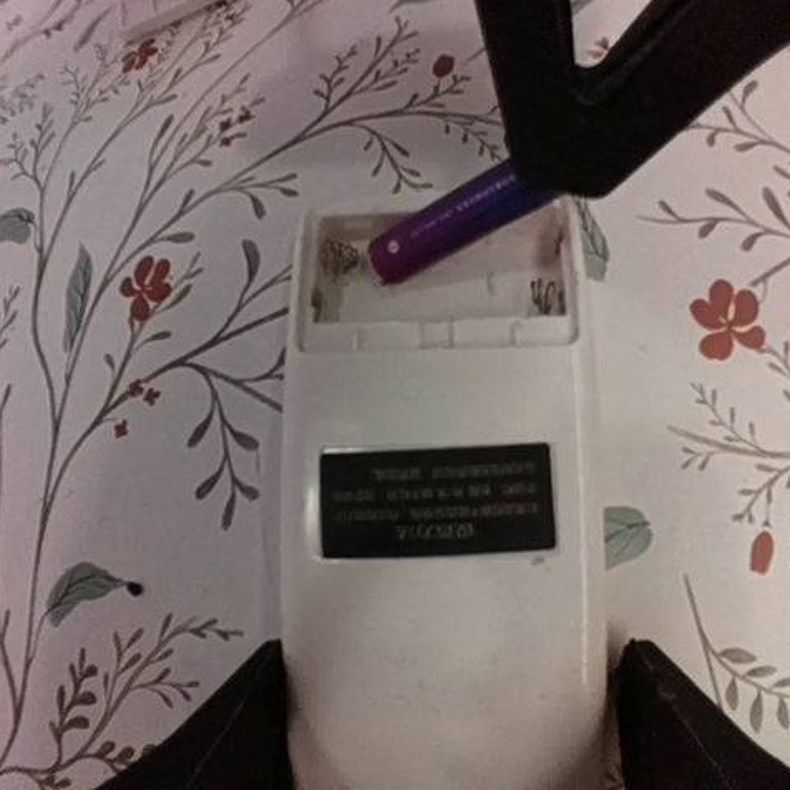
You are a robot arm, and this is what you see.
**Question:** which direction should the robot hand go, and how much, to face the purple battery at [497, 199] straight on
A: 6 mm to the right / 75 mm up B: 6 mm to the right / 75 mm down
**Answer:** A

**Question:** How far in the gripper's pointing direction does the purple battery at [497, 199] lie beyond the fingertips?
A: 16 mm B: 34 mm
**Answer:** B

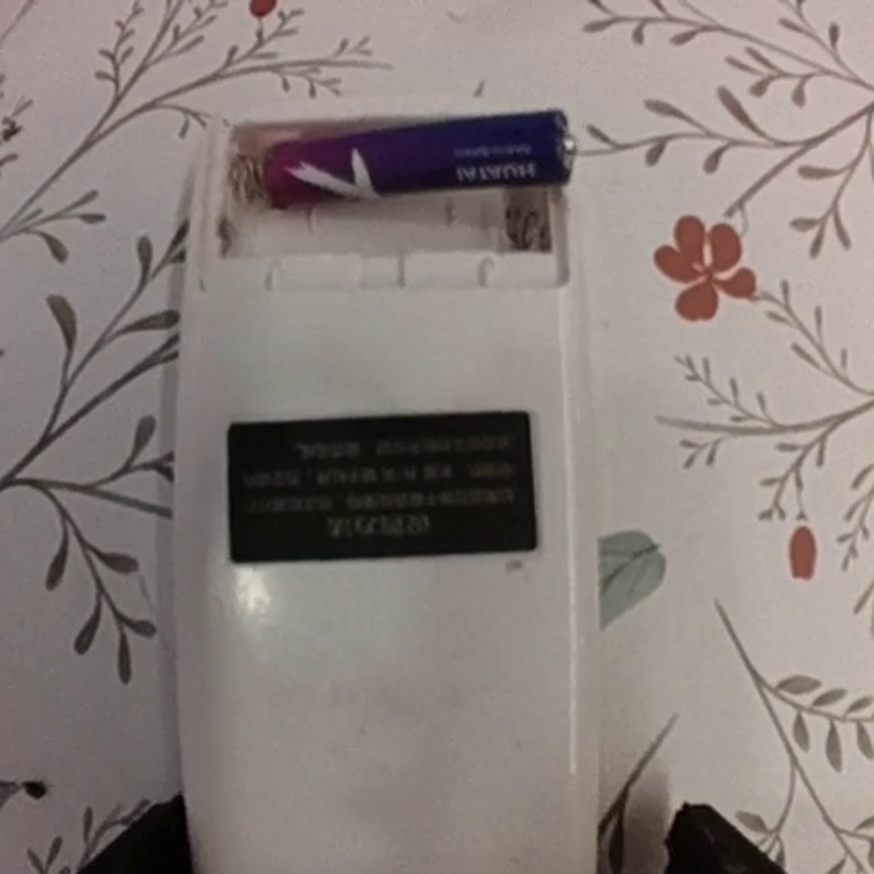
**Question:** which direction should the robot hand go, and how much, to face the dark purple battery at [506, 150] straight on
A: 10 mm to the right / 90 mm up B: 10 mm to the right / 90 mm down
**Answer:** A

**Question:** How far in the gripper's pointing direction does the dark purple battery at [506, 150] lie beyond the fingertips?
A: 18 mm B: 32 mm C: 10 mm
**Answer:** B

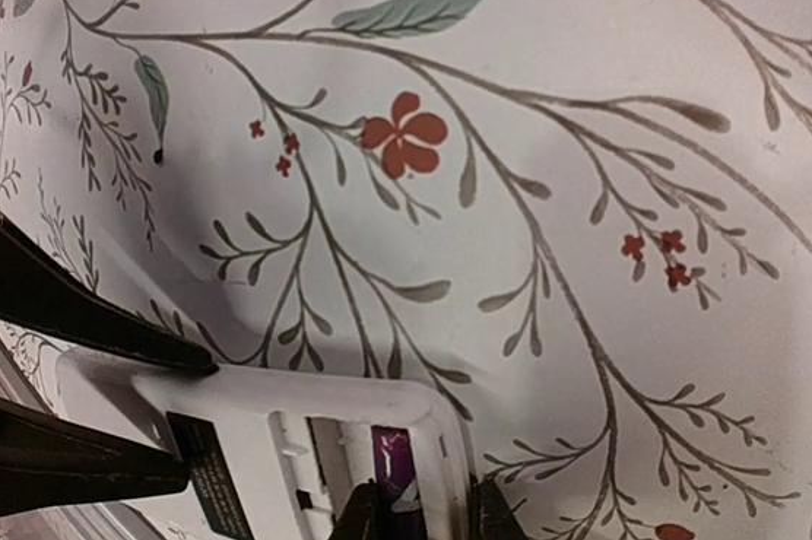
**Question:** which direction should the robot hand go, and how much, to face the dark purple battery at [393, 483] straight on
**Answer:** 6 mm to the left / 13 mm up

**Question:** How far in the gripper's pointing direction does the black label at [194, 435] lie beyond the fingertips?
**Answer:** 10 mm

